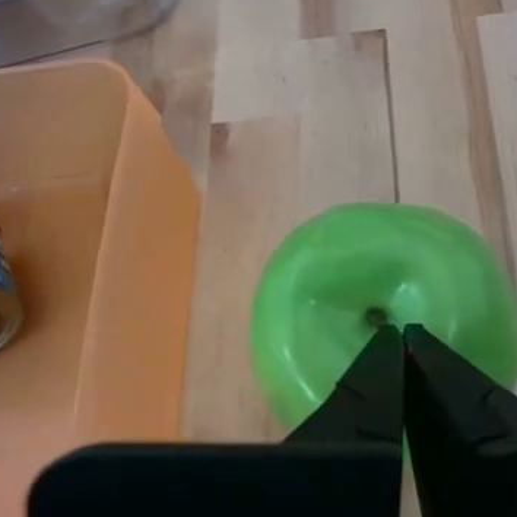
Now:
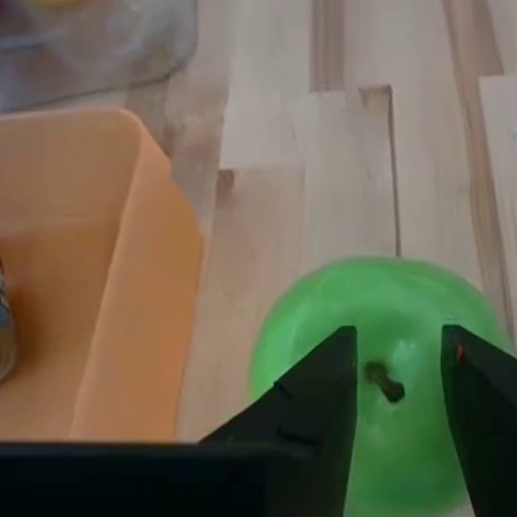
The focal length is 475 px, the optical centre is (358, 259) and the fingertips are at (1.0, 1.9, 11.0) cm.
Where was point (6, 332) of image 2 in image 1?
[9, 294]
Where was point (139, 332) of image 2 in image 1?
[138, 288]
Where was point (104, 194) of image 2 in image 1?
[96, 153]
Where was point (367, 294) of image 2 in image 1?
[367, 240]
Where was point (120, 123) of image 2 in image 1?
[107, 78]
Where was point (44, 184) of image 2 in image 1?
[34, 144]
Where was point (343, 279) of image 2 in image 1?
[343, 226]
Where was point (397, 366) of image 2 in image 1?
[397, 311]
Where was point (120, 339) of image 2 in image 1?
[119, 295]
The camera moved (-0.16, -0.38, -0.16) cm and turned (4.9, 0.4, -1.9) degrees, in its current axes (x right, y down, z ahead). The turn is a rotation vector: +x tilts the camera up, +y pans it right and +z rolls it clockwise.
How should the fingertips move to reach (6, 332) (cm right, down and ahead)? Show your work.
In image 1: (9, 294)
Lens distortion: small
Without the rotation = (9, 294) rotated by (-4.9, -0.4, 1.9) degrees = (-1, 324)
Parallax in y = 324 - 332 = -8 px, too small to triangulate
Depth ≈ 17.9 cm
Right of the camera ≈ -13.5 cm
Down from the camera ≈ 2.8 cm
From the fingertips = (right, down, depth) - fingertips = (-13.5, 2.8, 17.9) - (1.0, 1.9, 11.0) = (-14.5, 0.9, 6.9) cm
Between the fingers? no
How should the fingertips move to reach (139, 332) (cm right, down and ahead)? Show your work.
In image 1: (138, 288)
Lens distortion: small, but the point shifts too little to triangulate reliably
Depth ≈ 15.5 cm
Right of the camera = (x - centre x) · depth / focal length = (139 - 358) · 15.5 / 475 = -7.1 cm
Down from the camera = (y - centre y) · depth / focal length = (332 - 259) · 15.5 / 475 = 2.4 cm
From the fingertips = (right, down, depth) - fingertips = (-7.1, 2.4, 15.5) - (1.0, 1.9, 11.0) = (-8.1, 0.5, 4.5) cm
Between the fingers? no
